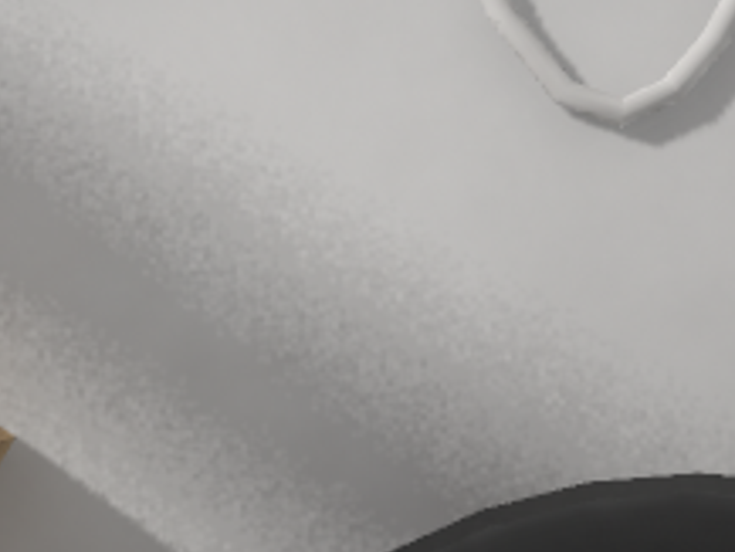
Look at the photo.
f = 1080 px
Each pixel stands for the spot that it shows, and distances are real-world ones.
[INFO] distance from point (242, 469) to point (22, 120): 9.6 centimetres
[INFO] distance from camera to point (469, 411): 24.6 centimetres
[INFO] d(point (238, 187), point (35, 529)): 9.4 centimetres
[INFO] distance camera to point (303, 184): 25.1 centimetres
[INFO] point (238, 187) distance from viewpoint: 25.3 centimetres
